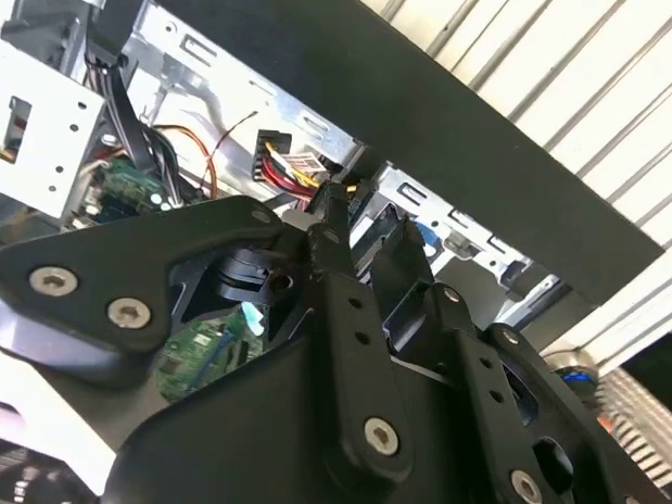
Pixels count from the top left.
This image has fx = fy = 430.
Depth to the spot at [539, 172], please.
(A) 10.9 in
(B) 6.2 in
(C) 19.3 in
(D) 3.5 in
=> B
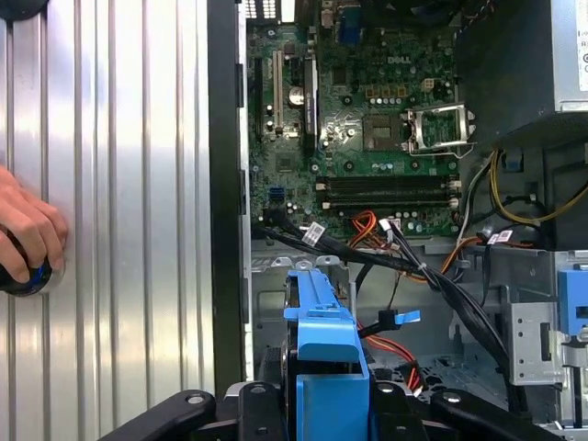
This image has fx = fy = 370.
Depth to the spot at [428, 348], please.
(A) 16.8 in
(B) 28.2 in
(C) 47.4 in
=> A
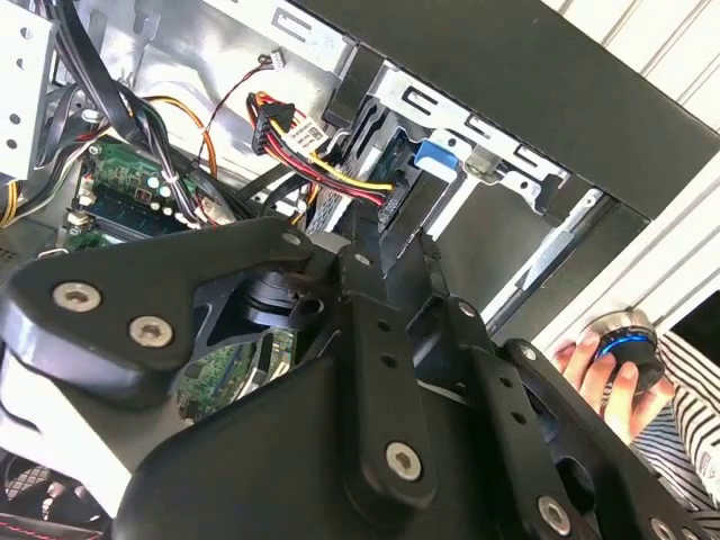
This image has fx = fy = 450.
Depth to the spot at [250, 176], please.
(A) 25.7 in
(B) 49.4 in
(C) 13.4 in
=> C
